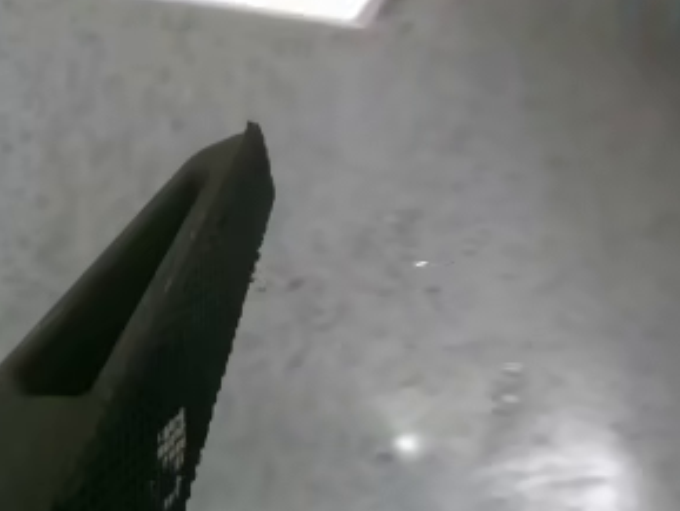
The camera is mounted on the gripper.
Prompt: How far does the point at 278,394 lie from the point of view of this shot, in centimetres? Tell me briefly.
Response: The depth of the point at 278,394 is 37.1 cm.

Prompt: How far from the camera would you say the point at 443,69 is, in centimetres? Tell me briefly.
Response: Relative to the camera, the point at 443,69 sits at a depth of 34.2 cm.

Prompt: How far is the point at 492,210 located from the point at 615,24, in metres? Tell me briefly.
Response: The distance from the point at 492,210 to the point at 615,24 is 0.099 m.

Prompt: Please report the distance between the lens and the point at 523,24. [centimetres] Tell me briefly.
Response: The estimated depth of the point at 523,24 from the camera is 33.0 cm.

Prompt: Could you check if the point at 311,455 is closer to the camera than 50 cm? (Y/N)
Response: Y

